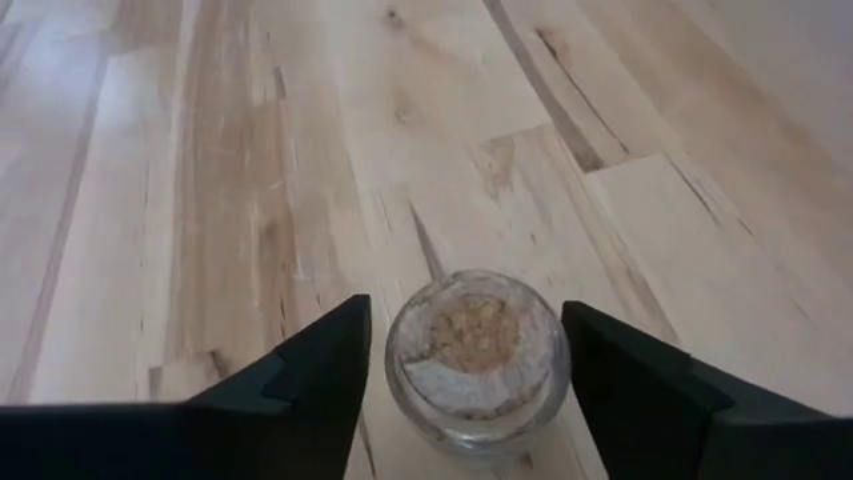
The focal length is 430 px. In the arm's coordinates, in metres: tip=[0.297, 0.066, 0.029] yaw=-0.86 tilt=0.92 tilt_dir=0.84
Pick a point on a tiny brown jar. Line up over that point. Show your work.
Tiny brown jar: pixel (473, 350)
Going straight down, the gripper lands at: (470, 317)
Error right in the picture ≈ 0.001 m
Error up in the picture ≈ -0.013 m
Picture right, in the arm's axes = (cos(yaw), sin(yaw)) = (cos(-0.86), sin(-0.86)) = (0.652, -0.758)
Picture up, in the arm's axes = (-sin(yaw), cos(yaw)) = (0.758, 0.652)
Move = error right * picture right + error up * picture up = 0.001 * (0.652, -0.758) + (-0.013) * (0.758, 0.652) = (-0.009, -0.009) m
Target = tip + move = (0.297, 0.066) + (-0.009, -0.009) = (0.288, 0.057) m
Length of the move = sqrt((-0.009)^2 + (-0.009)^2) = 0.013 m
Lined up already (within 0.02 m)? 0.013 < 0.02, so yes
